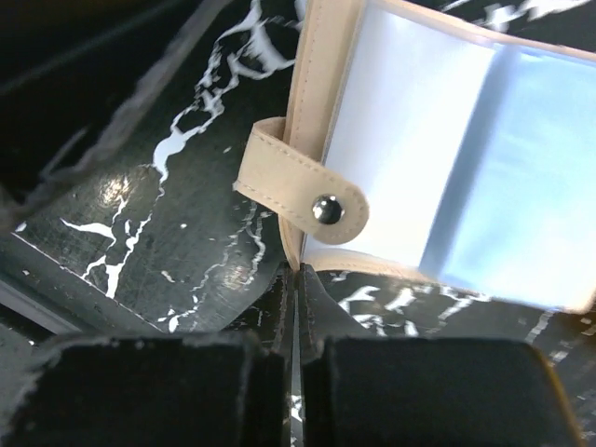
Input: Along the gripper's forward direction, how far do the fingertips have left to the wallet at (429, 157)? I need it in centimetres. Reply in plain English.
Output: Something like 3.5cm.
Input: Do you know how far the fingertips are from the shiny metal snap at (328, 211)? I need it in centimetres. Reply in plain English.
Output: Approximately 4.5cm.
Input: Relative to the hand, does the wallet at (429, 157) fall on the left or right? Reply in plain English.
Output: Pretty sure it's right.
